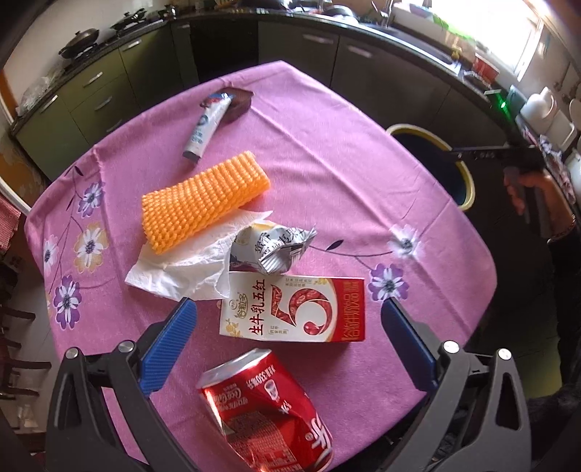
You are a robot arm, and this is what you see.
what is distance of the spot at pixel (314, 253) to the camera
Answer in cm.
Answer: 21.9 centimeters
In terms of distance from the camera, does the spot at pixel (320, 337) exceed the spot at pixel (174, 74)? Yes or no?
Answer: No
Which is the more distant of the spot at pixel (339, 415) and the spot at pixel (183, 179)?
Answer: The spot at pixel (183, 179)
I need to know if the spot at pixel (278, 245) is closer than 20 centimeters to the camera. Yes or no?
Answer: Yes
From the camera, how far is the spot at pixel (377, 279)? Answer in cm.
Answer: 21.1 centimeters
